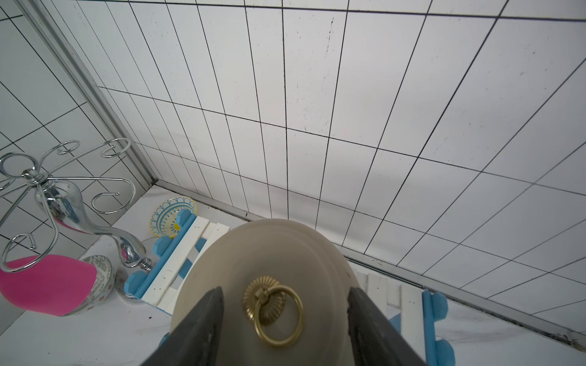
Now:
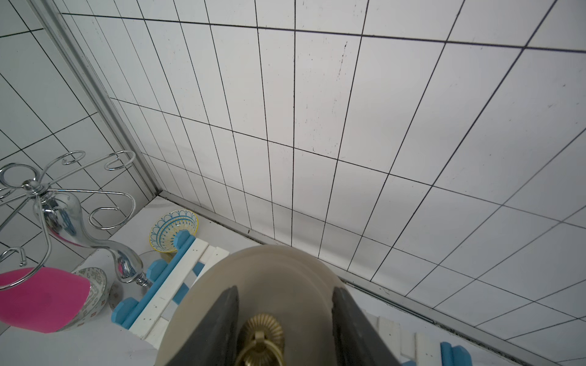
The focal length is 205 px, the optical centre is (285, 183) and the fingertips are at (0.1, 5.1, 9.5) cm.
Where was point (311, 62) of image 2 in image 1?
[299, 40]
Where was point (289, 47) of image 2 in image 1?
[277, 26]
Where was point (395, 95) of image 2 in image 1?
[380, 70]
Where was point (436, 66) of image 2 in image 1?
[418, 39]
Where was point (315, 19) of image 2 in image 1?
out of view
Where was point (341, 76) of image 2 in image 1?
[329, 53]
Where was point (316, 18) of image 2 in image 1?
out of view
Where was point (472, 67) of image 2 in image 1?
[451, 38]
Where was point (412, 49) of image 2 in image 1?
[395, 23]
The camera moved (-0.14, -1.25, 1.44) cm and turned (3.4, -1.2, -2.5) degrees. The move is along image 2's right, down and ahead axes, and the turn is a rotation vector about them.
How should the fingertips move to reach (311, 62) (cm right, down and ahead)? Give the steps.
Same point in image 1: (299, 40)
Lens distortion: small
Without the rotation = (299, 40) rotated by (-3.4, 1.2, 2.5) degrees = (308, 58)
Parallax in y = 58 - 62 = -4 px, too small to triangulate
Depth: about 25.7 cm
Right of the camera: about 3.3 cm
Down from the camera: about -14.1 cm
Offset = (right, down, depth) - fingertips = (3.3, -14.1, 25.7) - (0.1, 5.1, 9.5) = (3.2, -19.2, 16.2) cm
If I closed now, would that point be between the fingertips? no
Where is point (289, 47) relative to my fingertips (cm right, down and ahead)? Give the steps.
Same point in image 1: (277, 26)
Lens distortion: small
Without the rotation = (277, 26) rotated by (-3.4, 1.2, 2.5) degrees = (288, 44)
Parallax in y = 44 - 47 = -3 px, too small to triangulate
Depth: about 25.7 cm
Right of the camera: about 0.6 cm
Down from the camera: about -15.9 cm
Offset = (right, down, depth) - fingertips = (0.6, -15.9, 25.7) - (0.1, 5.1, 9.5) = (0.5, -21.0, 16.2) cm
If I closed now, would that point be between the fingertips? no
